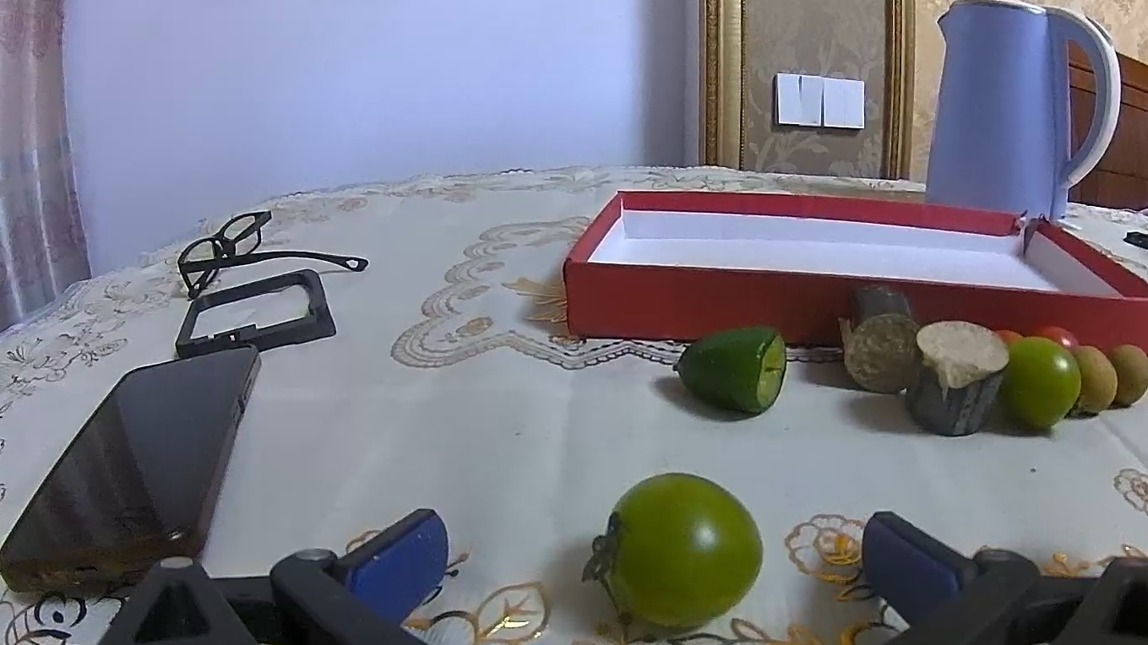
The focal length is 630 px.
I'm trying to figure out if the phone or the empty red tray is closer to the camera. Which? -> the phone
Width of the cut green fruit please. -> 0.037 meters
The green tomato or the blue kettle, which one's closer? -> the green tomato
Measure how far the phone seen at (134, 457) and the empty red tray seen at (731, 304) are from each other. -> 0.244 meters
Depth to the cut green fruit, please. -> 0.210 meters
